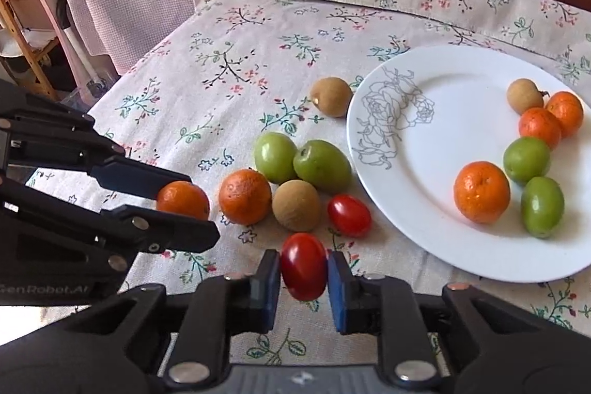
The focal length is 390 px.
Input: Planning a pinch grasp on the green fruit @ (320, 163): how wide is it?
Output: 3.4cm
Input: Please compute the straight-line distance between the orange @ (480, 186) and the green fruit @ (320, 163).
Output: 8.9cm
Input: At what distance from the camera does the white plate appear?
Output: 26.2cm
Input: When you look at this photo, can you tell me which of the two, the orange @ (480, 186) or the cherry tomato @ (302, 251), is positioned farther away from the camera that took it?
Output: the orange
